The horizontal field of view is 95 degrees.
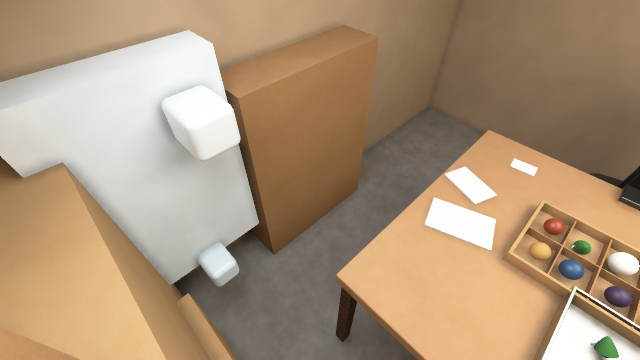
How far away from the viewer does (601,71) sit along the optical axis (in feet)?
7.096

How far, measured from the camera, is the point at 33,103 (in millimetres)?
788

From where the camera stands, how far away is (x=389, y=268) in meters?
1.168

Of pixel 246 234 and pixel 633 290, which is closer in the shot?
pixel 633 290

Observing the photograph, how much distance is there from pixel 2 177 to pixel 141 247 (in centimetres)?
55.0

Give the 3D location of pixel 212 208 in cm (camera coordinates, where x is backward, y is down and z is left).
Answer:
(-147.8, 14.4, 54.3)

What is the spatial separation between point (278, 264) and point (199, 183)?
93.2 centimetres

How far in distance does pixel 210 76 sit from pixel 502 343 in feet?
4.576

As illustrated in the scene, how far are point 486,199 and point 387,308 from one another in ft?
2.462

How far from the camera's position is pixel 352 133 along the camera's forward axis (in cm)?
194.3

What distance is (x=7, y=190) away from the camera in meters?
0.828

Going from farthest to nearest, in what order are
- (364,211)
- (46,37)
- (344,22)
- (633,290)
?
(364,211) > (344,22) > (633,290) > (46,37)

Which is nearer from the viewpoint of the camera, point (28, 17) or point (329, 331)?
point (28, 17)

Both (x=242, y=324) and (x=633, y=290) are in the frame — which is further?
(x=242, y=324)

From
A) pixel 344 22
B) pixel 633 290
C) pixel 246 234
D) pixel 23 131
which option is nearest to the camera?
pixel 23 131

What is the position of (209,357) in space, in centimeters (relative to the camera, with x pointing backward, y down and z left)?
(-113.6, 69.0, 43.0)

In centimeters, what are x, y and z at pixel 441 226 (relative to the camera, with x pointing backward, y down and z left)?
(-129.2, 20.5, -53.7)

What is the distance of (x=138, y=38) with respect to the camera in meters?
1.064

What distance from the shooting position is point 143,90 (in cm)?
96.3

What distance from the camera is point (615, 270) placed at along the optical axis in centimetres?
112.1

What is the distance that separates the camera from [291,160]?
1.629 meters

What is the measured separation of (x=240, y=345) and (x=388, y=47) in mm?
2240

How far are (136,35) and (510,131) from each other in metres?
3.094
